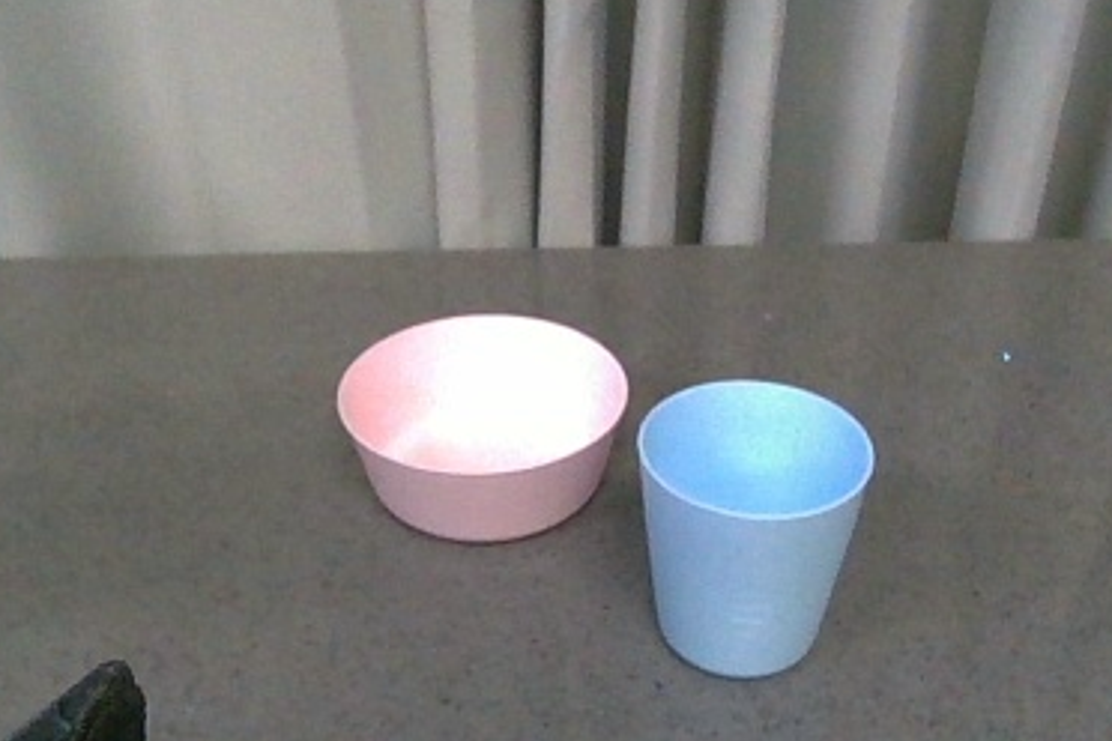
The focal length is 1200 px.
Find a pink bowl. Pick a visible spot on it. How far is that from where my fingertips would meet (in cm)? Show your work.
Where the fingertips would meet: pixel (626, 690), depth ≈ 10.0 cm
Pink bowl: pixel (482, 416), depth ≈ 55.3 cm
Forward = object depth − fingertip depth = 55.3 − 10.0 = 45.3 cm
Right of the fingertips ≈ -3.1 cm
Down from the fingertips ≈ -2.6 cm
Distance = √(forward² + right² + down²) = √(45.3² + (-3.1)² + (-2.6)²) = 45.5 cm
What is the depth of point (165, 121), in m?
0.695
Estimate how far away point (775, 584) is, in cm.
39.2
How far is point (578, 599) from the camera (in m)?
0.462
